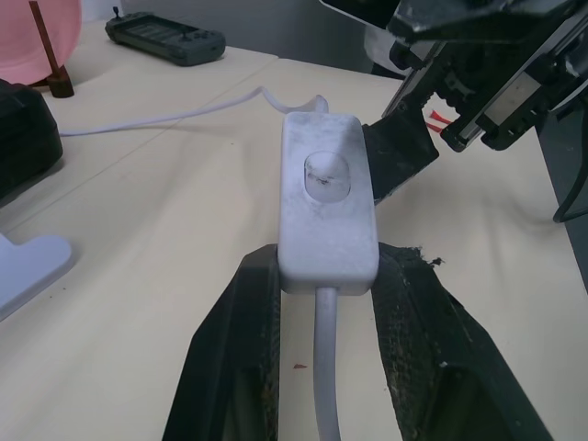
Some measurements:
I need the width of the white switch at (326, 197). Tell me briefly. A gripper closing on the white switch at (326, 197) needs an opening of about 24 millimeters.
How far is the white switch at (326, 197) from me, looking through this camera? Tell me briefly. Seen from the camera, the white switch at (326, 197) lies at a depth of 94 millimeters.
